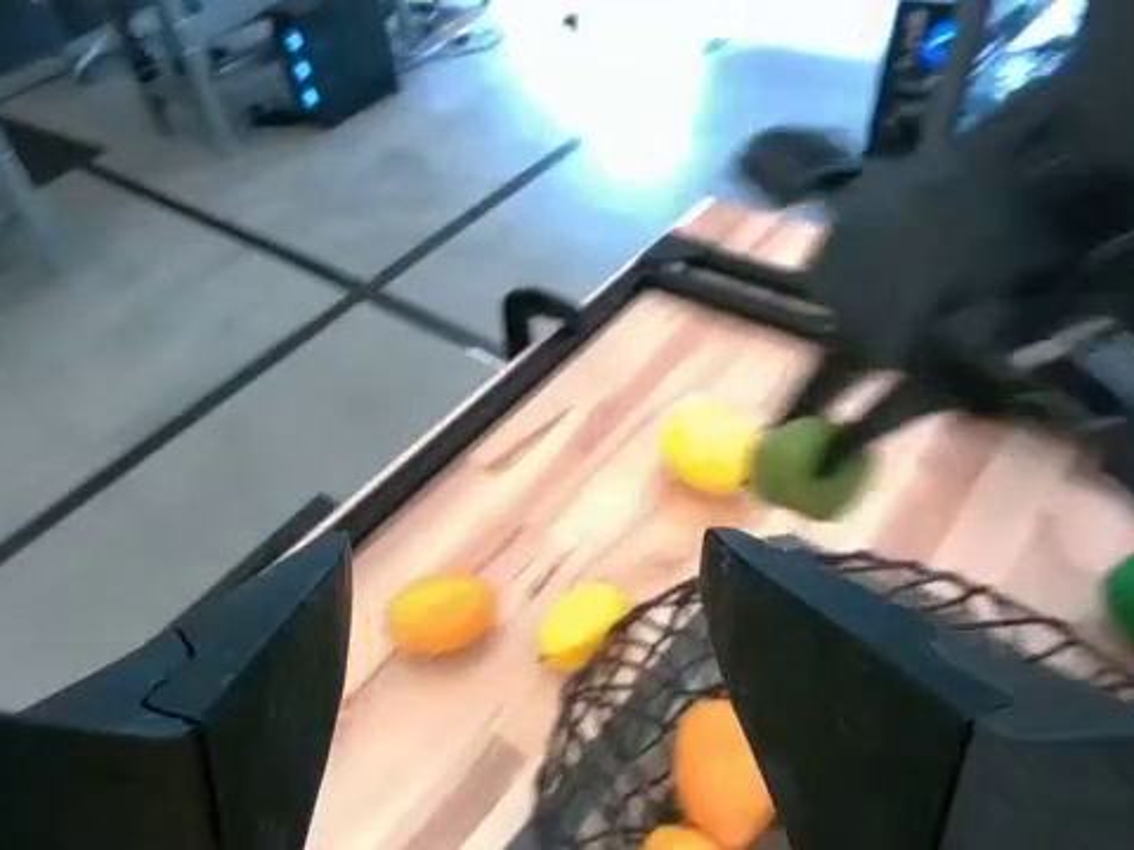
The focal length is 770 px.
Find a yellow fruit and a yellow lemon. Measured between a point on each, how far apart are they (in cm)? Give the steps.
Yellow fruit: at (438, 617), depth ≈ 53.0 cm
Yellow lemon: at (712, 435), depth ≈ 59.2 cm
Difference across the image ≈ 24.5 cm
Depth difference = 59.2 − 53.0 = 6.2 cm
Total distance = √(difference across the image² + depth difference²) = √(24.5² + 6.2²) = 25.3 cm
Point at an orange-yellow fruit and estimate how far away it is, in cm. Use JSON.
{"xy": [717, 775], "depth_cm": 41.3}
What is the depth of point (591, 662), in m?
0.509
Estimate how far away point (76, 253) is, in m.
3.020
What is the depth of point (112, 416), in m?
2.250
